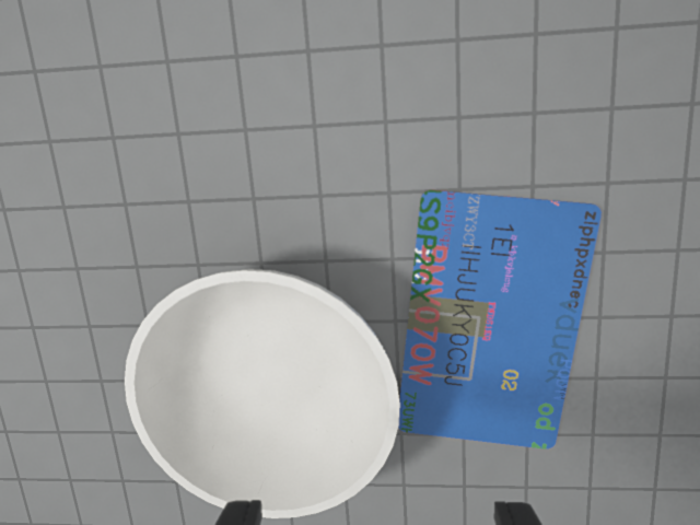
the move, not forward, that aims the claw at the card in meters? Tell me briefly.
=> Just 0.038 meters to the right and 0.021 meters up.
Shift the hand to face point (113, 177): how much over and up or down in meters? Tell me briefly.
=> About 0.085 meters to the left and 0.064 meters up.
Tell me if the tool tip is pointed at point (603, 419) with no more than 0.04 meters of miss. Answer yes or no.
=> No.
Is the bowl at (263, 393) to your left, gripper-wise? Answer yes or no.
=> Yes.
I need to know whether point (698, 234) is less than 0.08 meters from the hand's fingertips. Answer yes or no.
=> No.
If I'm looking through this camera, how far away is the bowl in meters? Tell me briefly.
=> Approximately 0.217 meters.
